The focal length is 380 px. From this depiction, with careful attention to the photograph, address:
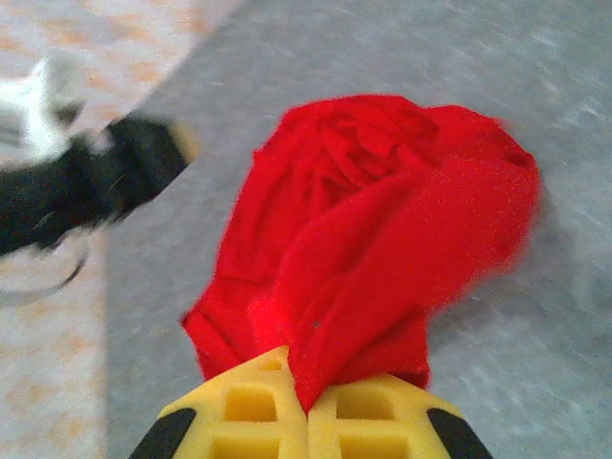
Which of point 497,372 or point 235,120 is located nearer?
point 497,372

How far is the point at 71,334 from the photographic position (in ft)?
2.301

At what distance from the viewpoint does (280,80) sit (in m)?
0.469

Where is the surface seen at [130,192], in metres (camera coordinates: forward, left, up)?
(0.289, 0.140, 0.026)

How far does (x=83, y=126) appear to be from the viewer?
0.751 metres

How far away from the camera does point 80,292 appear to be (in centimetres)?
73.7

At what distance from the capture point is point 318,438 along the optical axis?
0.056 m

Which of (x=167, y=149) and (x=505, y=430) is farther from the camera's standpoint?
(x=167, y=149)

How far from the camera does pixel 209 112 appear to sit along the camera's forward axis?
0.557m

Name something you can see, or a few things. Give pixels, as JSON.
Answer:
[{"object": "shirt", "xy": [382, 229]}]

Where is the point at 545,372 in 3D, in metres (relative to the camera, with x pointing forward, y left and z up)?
(0.257, -0.164, -0.102)

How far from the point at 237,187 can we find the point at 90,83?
0.384 m

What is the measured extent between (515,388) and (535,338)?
0.128 ft

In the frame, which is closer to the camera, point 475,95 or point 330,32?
point 475,95

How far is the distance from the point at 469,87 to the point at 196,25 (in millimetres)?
446

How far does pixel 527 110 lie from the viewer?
287 mm

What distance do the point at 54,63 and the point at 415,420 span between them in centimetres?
33.3

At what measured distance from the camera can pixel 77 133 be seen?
2.518 ft
